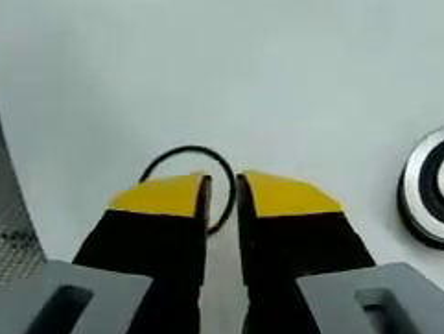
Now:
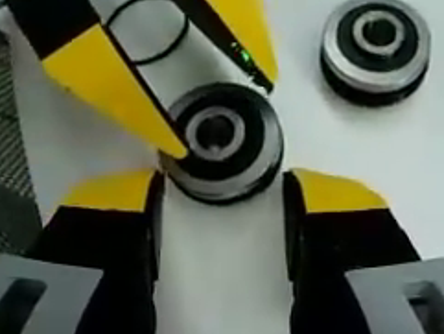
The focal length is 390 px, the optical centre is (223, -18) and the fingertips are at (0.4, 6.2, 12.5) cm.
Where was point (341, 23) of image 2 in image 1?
[424, 167]
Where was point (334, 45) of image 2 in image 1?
[416, 201]
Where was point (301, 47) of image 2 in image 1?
[376, 194]
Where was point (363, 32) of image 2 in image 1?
out of view
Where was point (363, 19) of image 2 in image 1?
out of view
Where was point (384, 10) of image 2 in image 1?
out of view
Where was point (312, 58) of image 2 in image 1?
[388, 203]
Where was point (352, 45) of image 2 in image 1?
[437, 197]
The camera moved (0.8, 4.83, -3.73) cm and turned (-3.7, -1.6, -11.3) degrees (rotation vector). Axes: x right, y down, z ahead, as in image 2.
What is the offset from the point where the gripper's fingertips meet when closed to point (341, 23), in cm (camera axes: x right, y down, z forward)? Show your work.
Match in image 1: (424, 167)
Lens distortion: too large to triangulate
Depth ≈ 14.2 cm
Right of the camera = (x - centre x) · depth / focal length = (341 - 223) · 14.2 / 390 = 4.3 cm
Down from the camera = (y - centre y) · depth / focal length = (23 - (-18)) · 14.2 / 390 = 1.5 cm
From the fingertips = (right, down, depth) - fingertips = (4.3, 1.5, 14.2) - (0.4, 6.2, 12.5) = (3.9, -4.7, 1.7) cm
Between the fingers? no
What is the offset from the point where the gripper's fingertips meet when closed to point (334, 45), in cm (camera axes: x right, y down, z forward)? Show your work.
Match in image 1: (416, 201)
Lens distortion: too large to triangulate
Depth ≈ 13.5 cm
Right of the camera ≈ 4.0 cm
Down from the camera ≈ 2.3 cm
From the fingertips = (right, down, depth) - fingertips = (4.0, 2.3, 13.5) - (0.4, 6.2, 12.5) = (3.6, -3.9, 1.0) cm
Between the fingers? no
